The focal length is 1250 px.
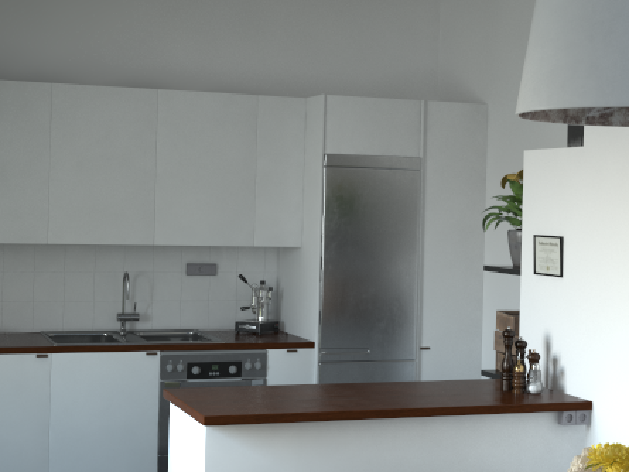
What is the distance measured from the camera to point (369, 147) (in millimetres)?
7396

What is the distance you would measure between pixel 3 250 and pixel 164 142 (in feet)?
3.82

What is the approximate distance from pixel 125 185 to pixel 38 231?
544mm

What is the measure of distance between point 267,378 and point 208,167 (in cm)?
128

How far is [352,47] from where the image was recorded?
815 cm

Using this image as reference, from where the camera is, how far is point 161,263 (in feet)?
25.5

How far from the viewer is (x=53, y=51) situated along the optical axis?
24.7 ft

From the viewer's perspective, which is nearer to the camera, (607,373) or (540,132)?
(607,373)

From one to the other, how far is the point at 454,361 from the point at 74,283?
7.69 ft

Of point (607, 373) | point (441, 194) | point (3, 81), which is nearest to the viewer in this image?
point (607, 373)

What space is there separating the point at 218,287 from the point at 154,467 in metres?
1.32

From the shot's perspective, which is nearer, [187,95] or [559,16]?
[559,16]

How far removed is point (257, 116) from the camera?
294 inches

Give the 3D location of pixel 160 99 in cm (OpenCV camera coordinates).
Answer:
(-89, -79, 728)

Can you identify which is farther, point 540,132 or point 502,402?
point 540,132

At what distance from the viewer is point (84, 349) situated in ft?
22.7

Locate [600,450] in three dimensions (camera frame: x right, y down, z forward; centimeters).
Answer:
(69, 52, 303)

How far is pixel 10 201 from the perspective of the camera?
703 cm

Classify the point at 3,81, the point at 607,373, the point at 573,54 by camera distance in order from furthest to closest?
the point at 3,81 → the point at 607,373 → the point at 573,54

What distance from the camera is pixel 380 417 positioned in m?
4.96

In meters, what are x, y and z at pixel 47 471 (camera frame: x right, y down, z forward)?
(-1.44, 1.27, 6.87)

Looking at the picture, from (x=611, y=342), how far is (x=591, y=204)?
60 centimetres

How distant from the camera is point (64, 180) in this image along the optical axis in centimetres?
712
